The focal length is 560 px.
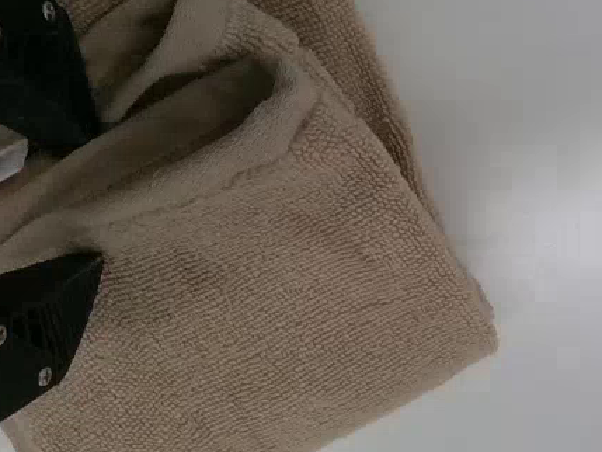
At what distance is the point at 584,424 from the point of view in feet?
1.111

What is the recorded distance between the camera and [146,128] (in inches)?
10.19

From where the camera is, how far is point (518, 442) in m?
0.340

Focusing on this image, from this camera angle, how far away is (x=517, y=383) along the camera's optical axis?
0.328 meters

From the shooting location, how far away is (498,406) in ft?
1.088

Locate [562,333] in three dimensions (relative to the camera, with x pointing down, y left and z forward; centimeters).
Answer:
(6.1, -14.8, 32.0)

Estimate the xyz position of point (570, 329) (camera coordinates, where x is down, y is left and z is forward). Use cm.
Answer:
(5.8, -15.3, 32.0)

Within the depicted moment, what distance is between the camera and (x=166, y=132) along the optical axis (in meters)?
0.260

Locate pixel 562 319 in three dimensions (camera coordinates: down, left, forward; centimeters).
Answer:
(5.3, -14.7, 31.7)

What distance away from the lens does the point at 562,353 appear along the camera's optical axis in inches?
12.75

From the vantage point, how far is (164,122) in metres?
0.259

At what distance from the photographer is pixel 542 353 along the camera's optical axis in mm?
323
